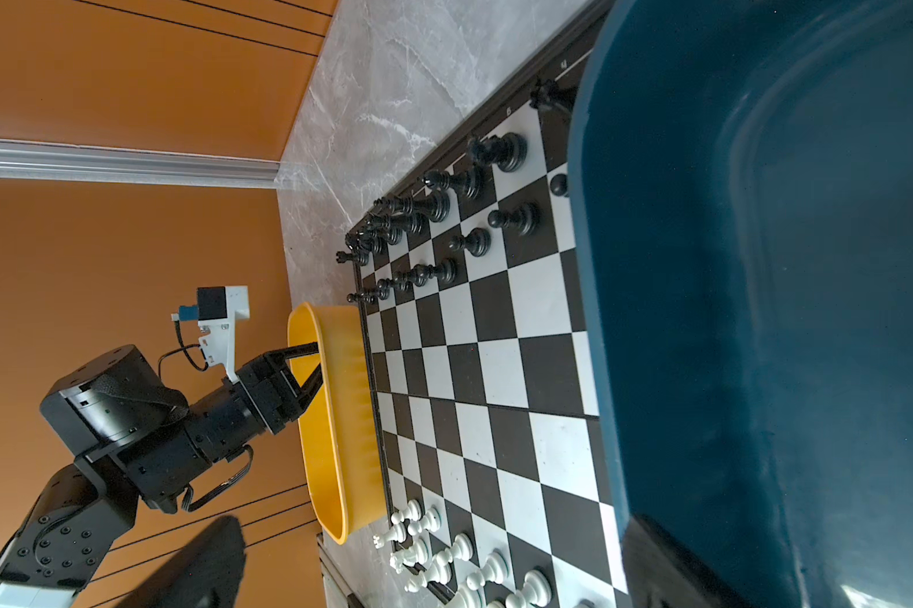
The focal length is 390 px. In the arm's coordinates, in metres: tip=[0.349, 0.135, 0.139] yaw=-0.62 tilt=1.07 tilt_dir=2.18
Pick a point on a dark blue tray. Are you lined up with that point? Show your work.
Dark blue tray: at (791, 337)
Going straight down, the gripper lands at: (683, 421)
Offset right in the picture ≈ 0.028 m
Offset up in the picture ≈ 0.037 m
Picture right, in the arm's axes = (cos(yaw), sin(yaw)) = (cos(-0.62), sin(-0.62)) = (0.814, -0.581)
Picture up, in the arm's axes = (-sin(yaw), cos(yaw)) = (0.581, 0.814)
Move = offset right × picture right + offset up × picture up = 0.028 × (0.814, -0.581) + 0.037 × (0.581, 0.814) = (0.044, 0.014) m
Goal = tip + move = (0.349, 0.135) + (0.044, 0.014) = (0.393, 0.149) m
Length of the move = √(0.044² + 0.014²) = 0.046 m
Lined up (within 0.02 m)? 0.046 ≥ 0.02, so no
